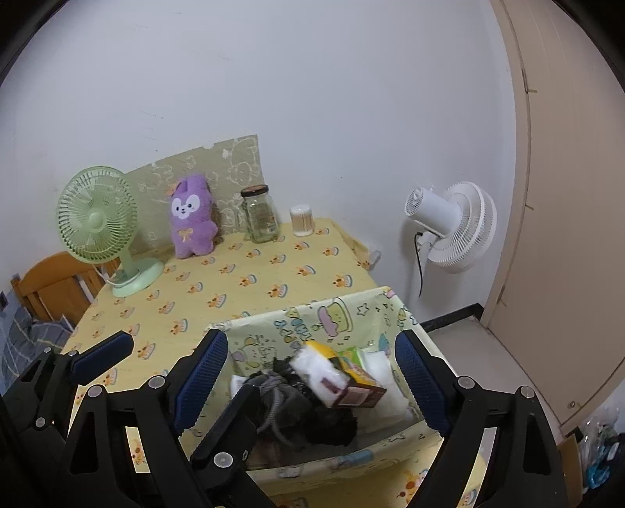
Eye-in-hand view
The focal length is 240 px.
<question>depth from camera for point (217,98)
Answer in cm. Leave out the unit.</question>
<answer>49.9</answer>
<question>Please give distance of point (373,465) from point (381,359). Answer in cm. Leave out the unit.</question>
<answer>13.1</answer>
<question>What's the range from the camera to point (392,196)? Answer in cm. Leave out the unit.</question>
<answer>73.4</answer>
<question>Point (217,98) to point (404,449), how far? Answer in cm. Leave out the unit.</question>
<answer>76.0</answer>
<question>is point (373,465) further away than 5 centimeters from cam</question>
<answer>Yes.</answer>
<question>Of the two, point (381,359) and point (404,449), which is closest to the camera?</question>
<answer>point (404,449)</answer>
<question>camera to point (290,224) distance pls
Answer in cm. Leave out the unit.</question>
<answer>70.6</answer>
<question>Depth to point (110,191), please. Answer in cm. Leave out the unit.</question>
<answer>35.1</answer>
